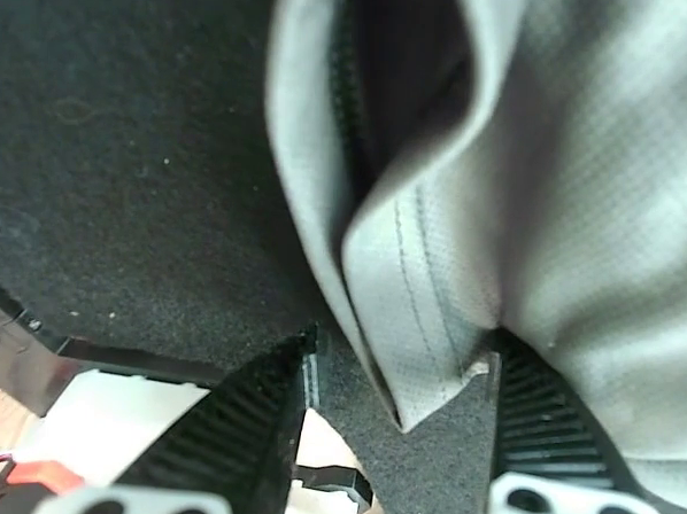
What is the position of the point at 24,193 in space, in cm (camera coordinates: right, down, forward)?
(-7.5, -1.5, 12.4)

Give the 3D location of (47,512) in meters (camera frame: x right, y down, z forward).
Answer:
(-0.041, 0.036, 0.073)

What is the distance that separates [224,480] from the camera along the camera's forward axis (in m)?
0.083

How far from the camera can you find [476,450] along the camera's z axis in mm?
156

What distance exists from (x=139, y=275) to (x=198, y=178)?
37 mm

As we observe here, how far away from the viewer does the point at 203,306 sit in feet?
0.452

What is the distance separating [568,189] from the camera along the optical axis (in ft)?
0.310

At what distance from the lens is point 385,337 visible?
0.376 ft

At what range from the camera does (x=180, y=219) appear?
0.122 metres

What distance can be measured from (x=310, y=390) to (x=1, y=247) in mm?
89

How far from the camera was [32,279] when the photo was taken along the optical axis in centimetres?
14.2

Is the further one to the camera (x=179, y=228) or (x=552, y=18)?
(x=179, y=228)

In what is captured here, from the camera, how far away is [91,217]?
0.126 metres

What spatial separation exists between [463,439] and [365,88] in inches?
4.28

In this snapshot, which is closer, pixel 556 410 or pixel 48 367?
pixel 556 410

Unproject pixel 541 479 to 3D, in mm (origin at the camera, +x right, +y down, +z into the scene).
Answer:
(30, 34, 80)

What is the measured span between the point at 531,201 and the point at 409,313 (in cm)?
3.4

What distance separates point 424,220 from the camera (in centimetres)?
10.1

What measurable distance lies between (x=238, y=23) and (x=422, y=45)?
3.3 cm

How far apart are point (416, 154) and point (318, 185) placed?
19 mm
